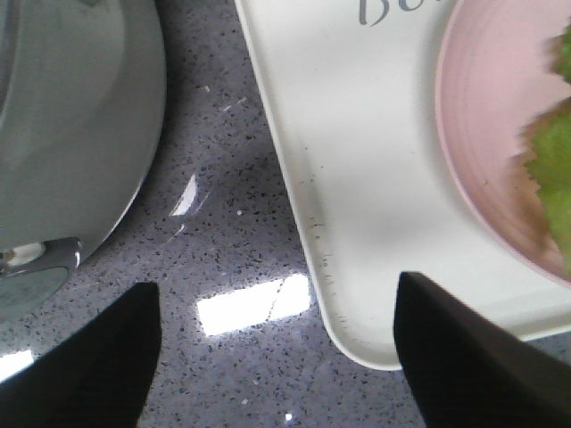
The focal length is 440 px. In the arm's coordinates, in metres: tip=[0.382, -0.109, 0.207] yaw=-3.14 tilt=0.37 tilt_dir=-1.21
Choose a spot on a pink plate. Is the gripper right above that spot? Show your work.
Pink plate: at (498, 86)
Where the gripper would land: (299, 243)
Error right in the picture ≈ 0.104 m
Error up in the picture ≈ 0.086 m
Picture right, in the arm's axes = (cos(yaw), sin(yaw)) = (cos(-3.14), sin(-3.14)) = (-1.000, -0.002)
Picture up, in the arm's axes = (-sin(yaw), cos(yaw)) = (0.002, -1.000)
Move = error right × picture right + error up × picture up = 0.104 × (-1.000, -0.002) + 0.086 × (0.002, -1.000) = (-0.104, -0.086) m
Goal = tip + move = (0.382, -0.109) + (-0.104, -0.086) = (0.278, -0.195) m
Distance to move = √((-0.104)² + (-0.086)²) = 0.135 m
Lined up (within 0.02 m)? 0.135 ≥ 0.02, so no
